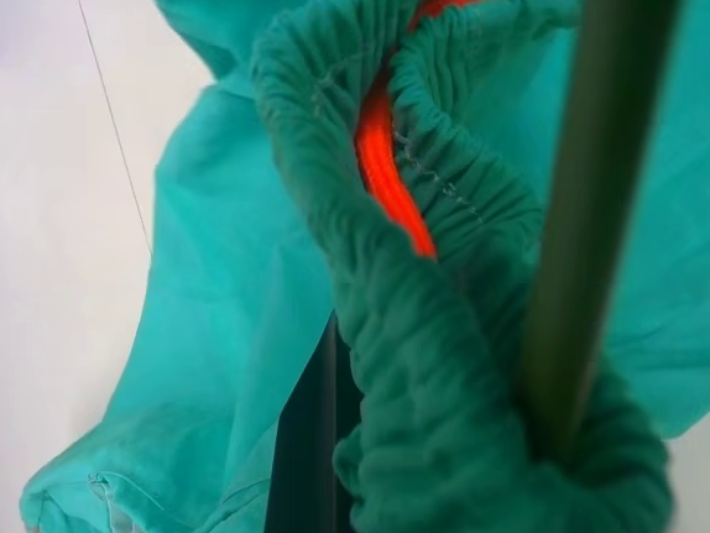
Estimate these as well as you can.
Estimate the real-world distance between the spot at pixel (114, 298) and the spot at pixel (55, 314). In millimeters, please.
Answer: 58 millimetres.
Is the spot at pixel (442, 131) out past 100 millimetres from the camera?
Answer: No.
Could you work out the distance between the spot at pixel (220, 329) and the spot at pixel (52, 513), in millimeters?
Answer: 110 millimetres.
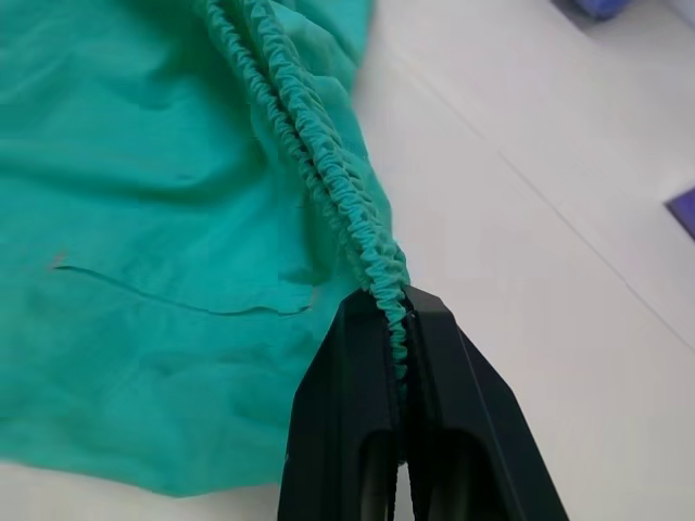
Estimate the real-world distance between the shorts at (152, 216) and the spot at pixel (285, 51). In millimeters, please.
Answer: 123 millimetres.
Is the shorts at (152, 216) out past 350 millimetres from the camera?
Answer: No.
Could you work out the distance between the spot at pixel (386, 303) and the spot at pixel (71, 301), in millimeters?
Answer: 159 millimetres.
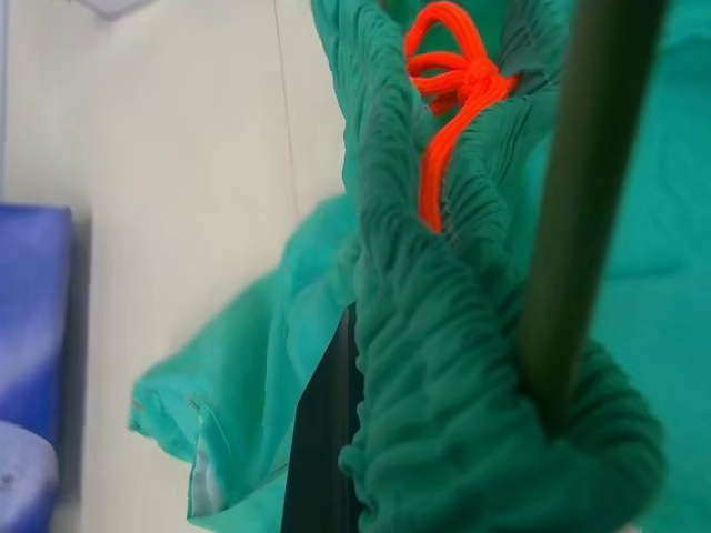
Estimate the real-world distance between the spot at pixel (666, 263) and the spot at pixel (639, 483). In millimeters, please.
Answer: 114 millimetres.
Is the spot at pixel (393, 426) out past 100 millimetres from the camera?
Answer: No.
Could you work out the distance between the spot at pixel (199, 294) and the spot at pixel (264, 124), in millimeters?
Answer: 115 millimetres.
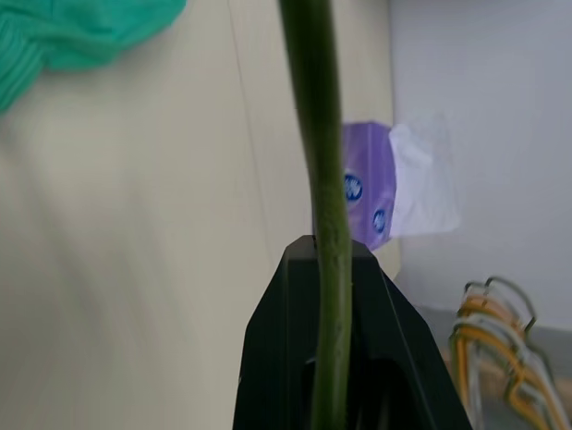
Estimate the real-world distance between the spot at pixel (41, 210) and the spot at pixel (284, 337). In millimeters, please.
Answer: 123 millimetres.
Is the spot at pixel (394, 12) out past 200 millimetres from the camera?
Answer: Yes.
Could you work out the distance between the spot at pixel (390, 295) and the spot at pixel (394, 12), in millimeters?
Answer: 595 millimetres.
